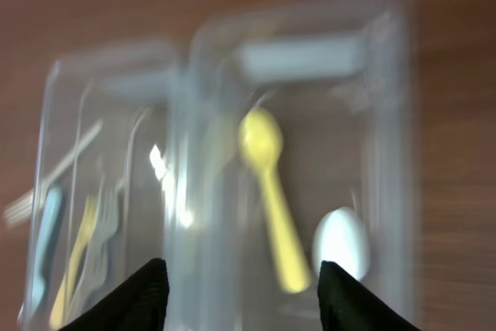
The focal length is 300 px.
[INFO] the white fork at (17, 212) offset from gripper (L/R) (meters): 0.29 to the left
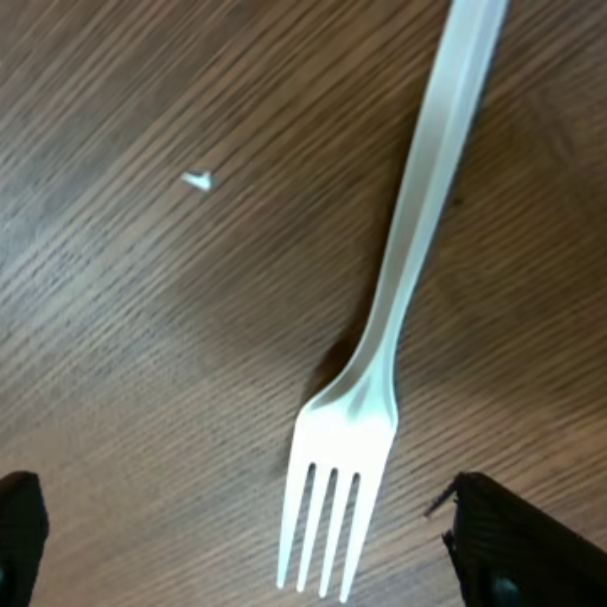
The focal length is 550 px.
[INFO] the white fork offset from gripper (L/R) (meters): 0.03 to the right
